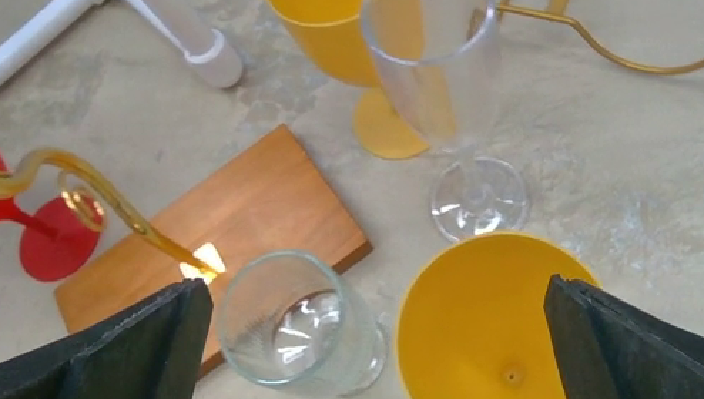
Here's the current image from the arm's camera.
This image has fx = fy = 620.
Is the spot at 684,394 in front of the spot at 265,207, as seen from the camera? (Y/N) -> Y.
Compute the norm of the vector from the spot at 3,382 to the spot at 32,94. Give it in metres. Reply in plain English. -> Around 0.576 m.
Give the depth of the spot at 23,143 relative to the camera. Give it in metres. Reply in plain English. -> 0.566 m or so.
